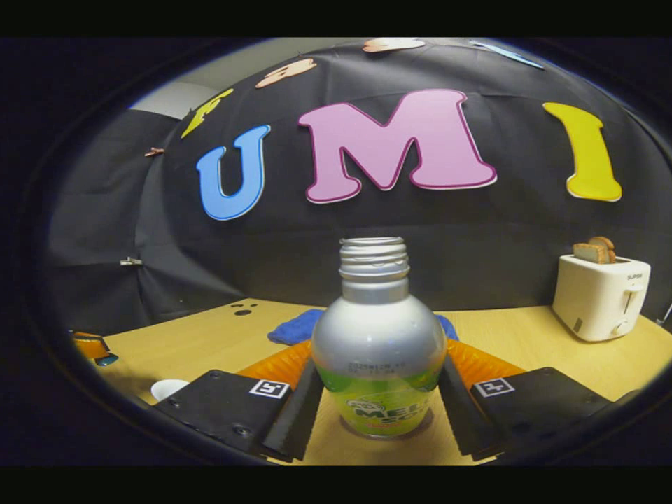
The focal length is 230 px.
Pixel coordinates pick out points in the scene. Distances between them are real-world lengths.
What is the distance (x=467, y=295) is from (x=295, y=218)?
44.0 centimetres

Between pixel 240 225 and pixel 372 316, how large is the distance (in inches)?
22.69

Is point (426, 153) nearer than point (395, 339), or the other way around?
point (395, 339)

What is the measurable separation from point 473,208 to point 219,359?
1.985 feet

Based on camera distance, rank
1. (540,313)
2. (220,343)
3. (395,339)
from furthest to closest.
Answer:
(220,343)
(540,313)
(395,339)

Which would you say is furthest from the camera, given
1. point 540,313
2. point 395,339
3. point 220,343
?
point 220,343

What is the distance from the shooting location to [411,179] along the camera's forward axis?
1.251 ft

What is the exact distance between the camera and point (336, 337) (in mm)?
86

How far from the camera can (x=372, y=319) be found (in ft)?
0.274

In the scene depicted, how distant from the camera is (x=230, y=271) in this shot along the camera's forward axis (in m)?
0.636

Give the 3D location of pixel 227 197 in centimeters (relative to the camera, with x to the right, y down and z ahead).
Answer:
(-30.7, -16.7, 53.9)

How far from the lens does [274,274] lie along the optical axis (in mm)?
592

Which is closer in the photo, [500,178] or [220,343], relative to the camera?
[500,178]

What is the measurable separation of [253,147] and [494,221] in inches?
23.34

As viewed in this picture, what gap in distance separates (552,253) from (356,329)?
486 millimetres

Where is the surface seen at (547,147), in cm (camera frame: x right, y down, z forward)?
(40.5, -25.6, 23.4)

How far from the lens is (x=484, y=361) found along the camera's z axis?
8.0cm

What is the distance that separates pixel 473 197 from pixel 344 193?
0.850 feet

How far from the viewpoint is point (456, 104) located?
0.298 meters

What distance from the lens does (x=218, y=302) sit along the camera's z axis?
0.679 meters

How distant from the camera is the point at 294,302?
61.7 cm

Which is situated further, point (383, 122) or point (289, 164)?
point (289, 164)

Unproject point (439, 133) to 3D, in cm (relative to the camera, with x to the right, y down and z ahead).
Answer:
(18.5, -26.6, 33.3)
